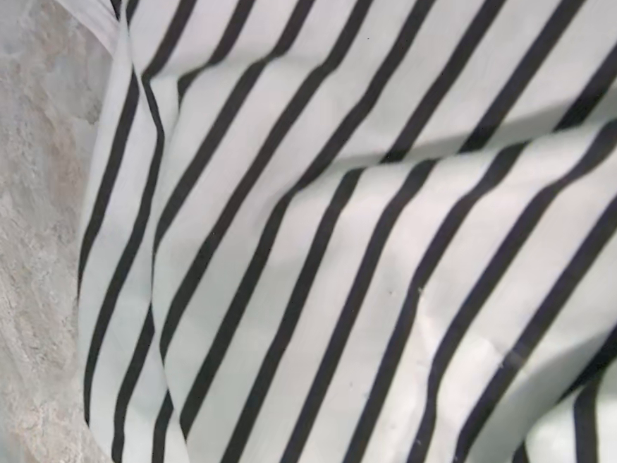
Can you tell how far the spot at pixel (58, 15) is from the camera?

I'd say 8.5 inches.

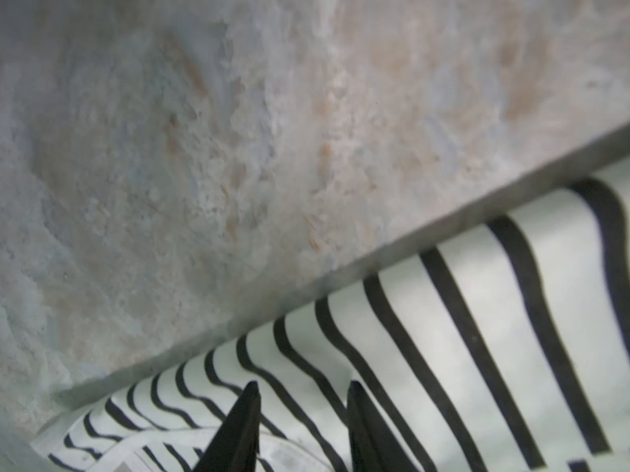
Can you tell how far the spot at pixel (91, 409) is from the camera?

I'd say 5.6 inches.

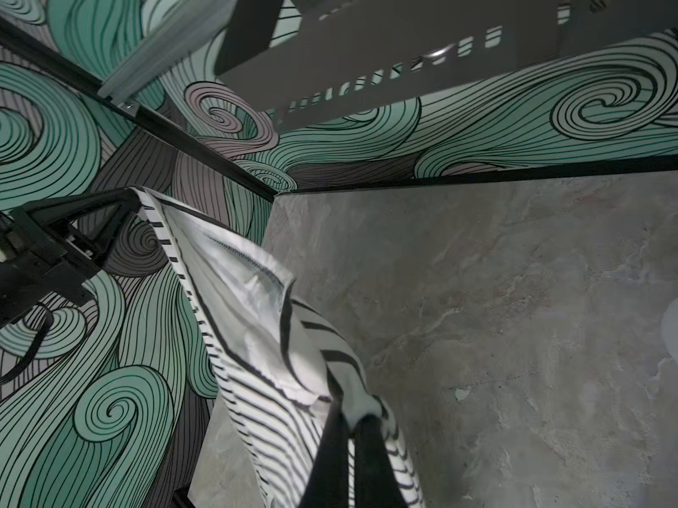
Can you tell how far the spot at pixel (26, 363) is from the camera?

I'd say 18.7 inches.

